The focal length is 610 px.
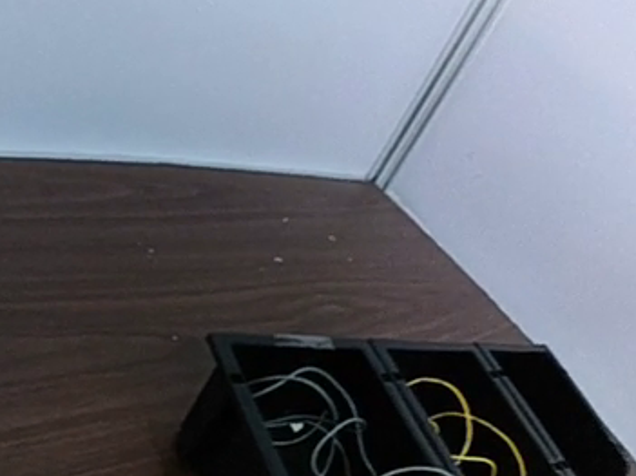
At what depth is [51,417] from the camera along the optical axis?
0.316 metres

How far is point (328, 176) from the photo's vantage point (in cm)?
83.5

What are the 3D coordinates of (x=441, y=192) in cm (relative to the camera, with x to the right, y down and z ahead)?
(18.5, -6.9, 90.7)

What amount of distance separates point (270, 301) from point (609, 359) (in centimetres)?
48.3

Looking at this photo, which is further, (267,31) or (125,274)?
(267,31)

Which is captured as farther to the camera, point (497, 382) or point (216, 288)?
point (216, 288)

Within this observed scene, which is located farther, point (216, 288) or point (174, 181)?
point (174, 181)

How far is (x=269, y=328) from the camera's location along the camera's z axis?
1.620ft

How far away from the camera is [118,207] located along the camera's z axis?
527mm

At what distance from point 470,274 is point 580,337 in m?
0.190

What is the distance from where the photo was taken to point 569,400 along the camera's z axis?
510mm

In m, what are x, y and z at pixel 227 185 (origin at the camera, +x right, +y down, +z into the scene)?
(-0.099, -0.058, 0.666)

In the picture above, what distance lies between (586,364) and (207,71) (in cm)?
59.7

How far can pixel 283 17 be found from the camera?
65.1 centimetres

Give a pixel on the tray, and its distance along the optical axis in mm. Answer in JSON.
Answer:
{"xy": [231, 437], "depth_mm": 309}

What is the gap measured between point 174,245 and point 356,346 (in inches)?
8.31

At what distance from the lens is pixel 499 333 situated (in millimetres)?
715

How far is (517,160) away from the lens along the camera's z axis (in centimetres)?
82.6
